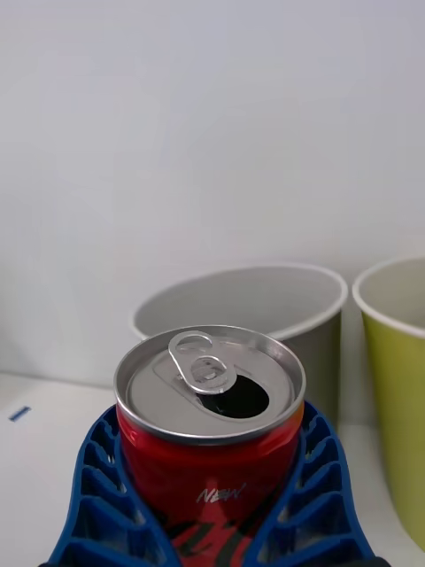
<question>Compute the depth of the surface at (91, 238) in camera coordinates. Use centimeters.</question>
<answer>52.0</answer>
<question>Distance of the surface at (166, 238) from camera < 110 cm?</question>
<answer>yes</answer>
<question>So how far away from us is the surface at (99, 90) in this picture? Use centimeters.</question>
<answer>42.9</answer>
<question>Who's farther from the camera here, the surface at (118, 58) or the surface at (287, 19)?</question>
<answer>surface at (118, 58)</answer>
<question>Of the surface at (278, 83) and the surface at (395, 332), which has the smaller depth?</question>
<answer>surface at (395, 332)</answer>
